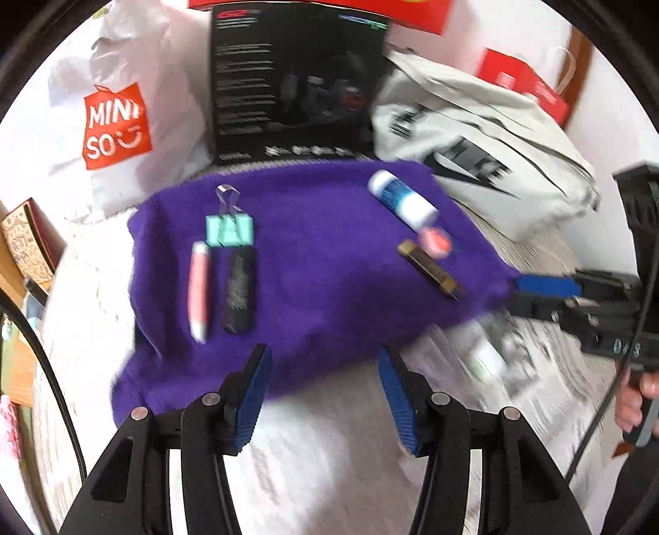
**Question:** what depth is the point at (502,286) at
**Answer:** ~19.8 cm.

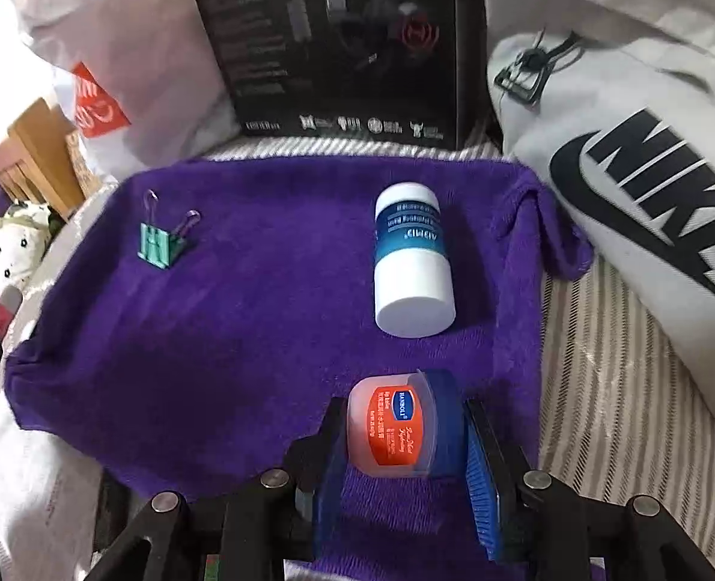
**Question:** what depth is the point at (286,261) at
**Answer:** ~22.2 cm.

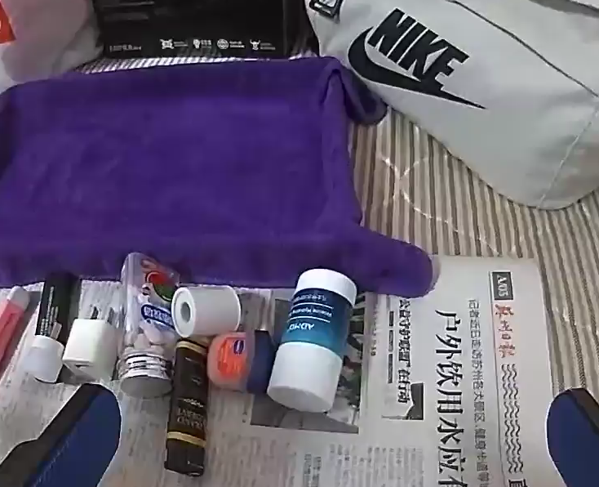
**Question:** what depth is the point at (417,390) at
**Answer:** ~27.3 cm.

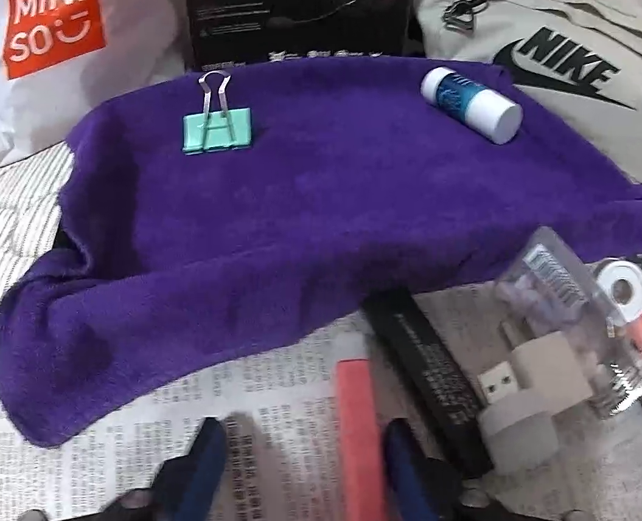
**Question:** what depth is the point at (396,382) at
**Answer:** ~13.1 cm.

